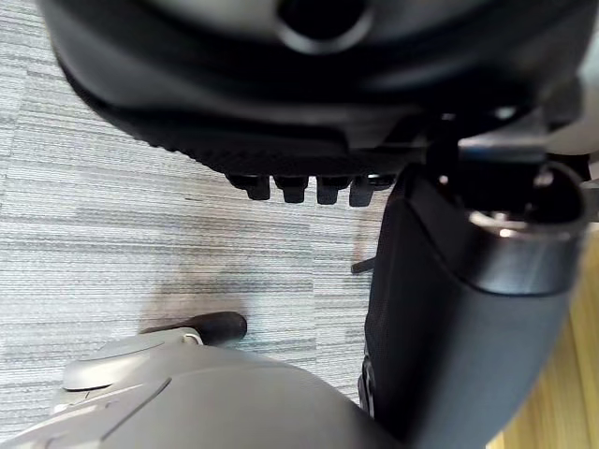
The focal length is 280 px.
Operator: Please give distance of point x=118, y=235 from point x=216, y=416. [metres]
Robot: 0.529 m
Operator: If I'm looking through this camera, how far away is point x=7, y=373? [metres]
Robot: 0.412 m
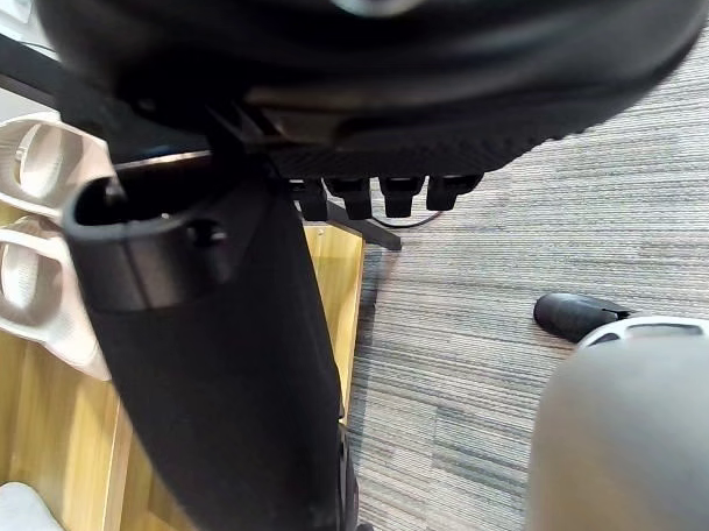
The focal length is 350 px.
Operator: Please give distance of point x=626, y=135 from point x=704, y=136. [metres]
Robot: 0.090 m
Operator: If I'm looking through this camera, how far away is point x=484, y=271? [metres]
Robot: 0.581 m
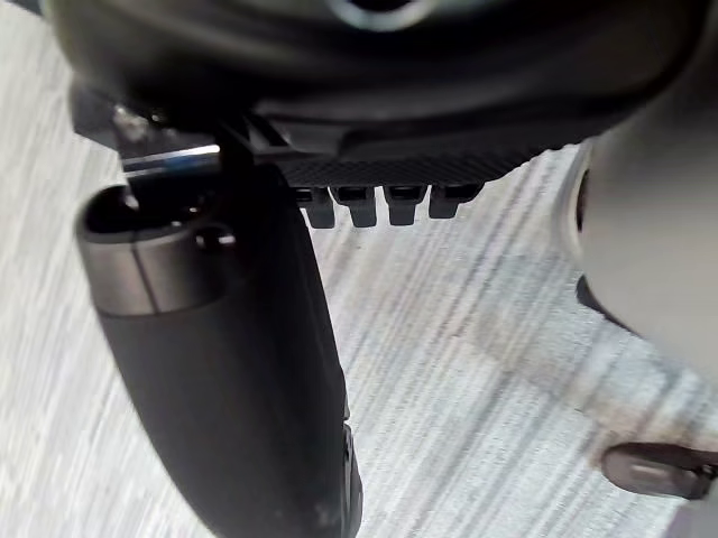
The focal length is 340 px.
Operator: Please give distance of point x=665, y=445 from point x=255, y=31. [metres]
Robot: 0.648 m
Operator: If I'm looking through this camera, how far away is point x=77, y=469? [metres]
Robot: 1.236 m
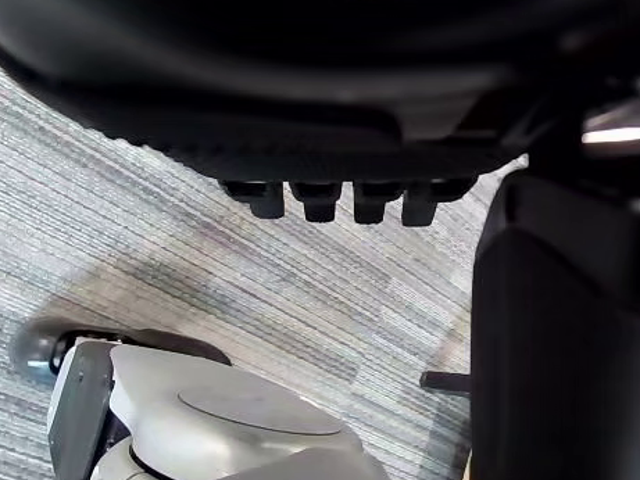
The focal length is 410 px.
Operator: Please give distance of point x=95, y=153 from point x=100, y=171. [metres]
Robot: 0.018 m
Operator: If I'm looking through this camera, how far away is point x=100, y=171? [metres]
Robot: 0.413 m
